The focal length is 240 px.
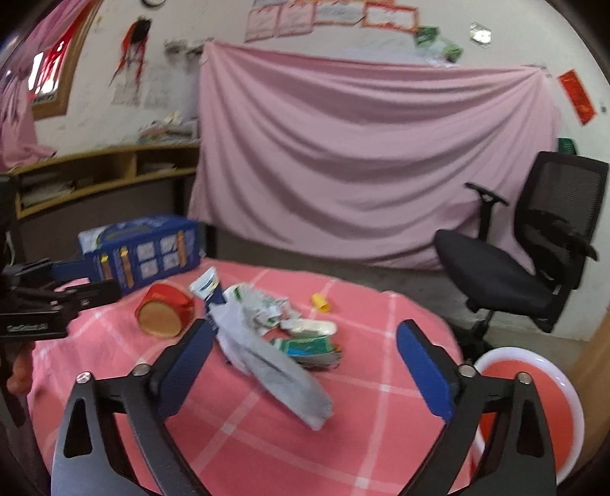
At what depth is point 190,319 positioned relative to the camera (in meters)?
0.225

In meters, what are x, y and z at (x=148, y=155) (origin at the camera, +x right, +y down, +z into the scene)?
(-0.693, -0.445, 0.811)

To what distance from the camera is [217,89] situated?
91.2cm

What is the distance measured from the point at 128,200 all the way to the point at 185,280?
1067mm

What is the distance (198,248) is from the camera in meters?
0.332

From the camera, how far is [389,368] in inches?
8.10

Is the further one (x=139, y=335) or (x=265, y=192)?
(x=265, y=192)

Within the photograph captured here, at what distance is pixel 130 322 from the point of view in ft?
0.650

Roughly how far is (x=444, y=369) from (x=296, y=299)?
256 millimetres

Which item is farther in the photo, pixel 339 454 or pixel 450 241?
pixel 450 241

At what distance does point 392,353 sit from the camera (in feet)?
0.750

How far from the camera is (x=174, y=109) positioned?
104.8 cm

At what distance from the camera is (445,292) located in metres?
1.004

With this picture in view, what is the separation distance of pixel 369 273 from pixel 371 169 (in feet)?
1.654

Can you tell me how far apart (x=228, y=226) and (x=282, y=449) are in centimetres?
111.1

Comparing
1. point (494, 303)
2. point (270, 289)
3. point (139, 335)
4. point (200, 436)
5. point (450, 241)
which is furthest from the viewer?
point (450, 241)

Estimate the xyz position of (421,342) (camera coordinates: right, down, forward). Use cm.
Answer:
(4.8, 3.5, 8.2)

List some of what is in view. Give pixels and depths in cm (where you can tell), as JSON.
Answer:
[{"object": "green packet", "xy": [309, 345], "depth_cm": 21.9}, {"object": "big blue carton", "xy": [140, 252], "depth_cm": 24.9}, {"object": "black office chair", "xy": [534, 244]}, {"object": "grey wrapper", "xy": [274, 370], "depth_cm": 14.2}, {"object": "pink checked cloth", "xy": [236, 430], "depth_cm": 12.4}]
